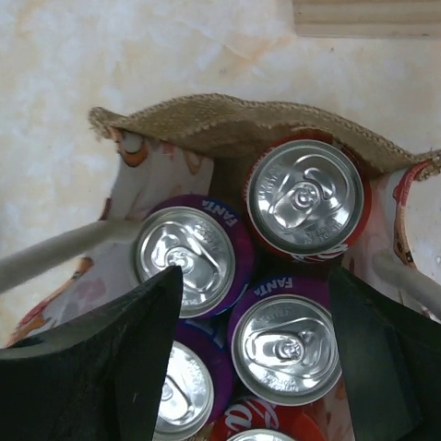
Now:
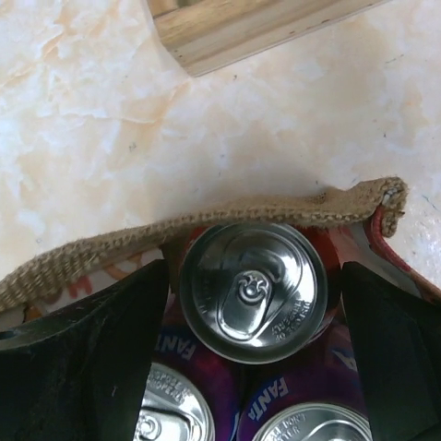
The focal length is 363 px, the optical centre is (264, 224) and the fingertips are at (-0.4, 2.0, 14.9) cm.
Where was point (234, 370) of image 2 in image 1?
[257, 256]
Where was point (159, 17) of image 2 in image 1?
out of view
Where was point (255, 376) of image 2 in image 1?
[269, 269]
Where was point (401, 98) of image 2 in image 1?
out of view
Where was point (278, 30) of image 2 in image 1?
[385, 26]
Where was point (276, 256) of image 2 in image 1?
[332, 182]
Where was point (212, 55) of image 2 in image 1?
[323, 23]
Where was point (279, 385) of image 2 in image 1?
[286, 281]
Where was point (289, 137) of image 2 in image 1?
[353, 116]
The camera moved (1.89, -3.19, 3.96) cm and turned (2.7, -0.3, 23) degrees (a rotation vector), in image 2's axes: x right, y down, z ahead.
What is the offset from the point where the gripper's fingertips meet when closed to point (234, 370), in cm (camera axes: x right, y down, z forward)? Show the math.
Same point in image 1: (257, 256)
Lens distortion: small
With the camera's turn undone = (257, 256) rotated by (-2.7, 0.3, -23) degrees = (275, 273)
Disparity in y = 273 - 370 = -97 px
Pixels from centre = 273 - 224 = 49 px
Depth = (focal length × move down - pixels from centre × move ahead) / disparity = (363 × (-3.19) - 49 × 3.96) / (-97) = (-1157.97 - 194.04) / (-97) = -1352.01 / (-97) = 13.9 cm
Right of the camera = (x - centre x) × depth / focal length = (234 - 264) × 13.9 / 363 = -1.1 cm
Down from the camera = (y - centre y) × depth / focal length = (370 - 224) × 13.9 / 363 = 5.6 cm
From the fingertips = (right, down, depth) - fingertips = (-1.1, 5.6, 13.9) - (-0.4, 2.0, 14.9) = (-0.7, 3.6, -1.0) cm
If I closed now, would that point be between the fingertips? maybe
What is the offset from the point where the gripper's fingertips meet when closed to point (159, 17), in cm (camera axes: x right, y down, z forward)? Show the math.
Same point in image 1: out of view, so can't triangulate
Depth by eye ≈ 19.6 cm
Right of the camera ≈ -5.8 cm
Down from the camera ≈ -11.4 cm
From the fingertips = (right, down, depth) - fingertips = (-5.8, -11.4, 19.6) - (-0.4, 2.0, 14.9) = (-5.4, -13.4, 4.7) cm
If I closed now, would that point be between the fingertips? no
